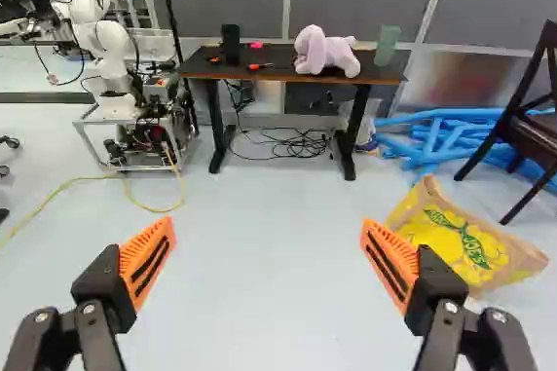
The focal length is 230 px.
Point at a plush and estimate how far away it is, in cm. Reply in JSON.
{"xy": [330, 52], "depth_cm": 102.2}
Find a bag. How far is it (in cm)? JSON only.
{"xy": [473, 247], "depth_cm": 92.1}
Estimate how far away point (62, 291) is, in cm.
95.7
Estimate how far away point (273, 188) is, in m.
1.437
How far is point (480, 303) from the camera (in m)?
0.934
